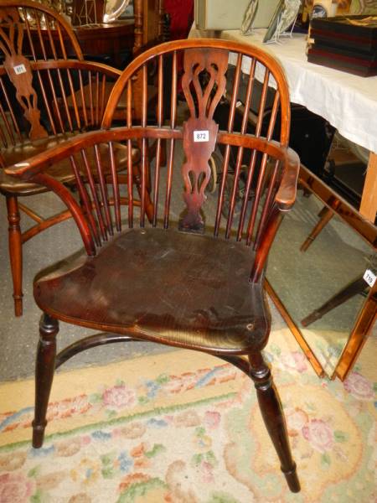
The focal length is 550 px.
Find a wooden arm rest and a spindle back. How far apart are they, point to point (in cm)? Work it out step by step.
Wooden arm rest: at (288, 181), depth ≈ 98.9 cm
Spindle back: at (193, 145), depth ≈ 123.8 cm
Offset across the image ≈ 20.2 cm
Depth offset = 123.8 − 98.9 = 24.9 cm
Straight-line distance = √(offset across the image² + depth offset²) = √(20.2² + 24.9²) = 32.1 cm
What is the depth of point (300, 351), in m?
1.484
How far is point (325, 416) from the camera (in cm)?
132.0
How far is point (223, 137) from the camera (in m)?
1.222
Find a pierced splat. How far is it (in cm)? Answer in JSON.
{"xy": [199, 127], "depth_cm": 122.4}
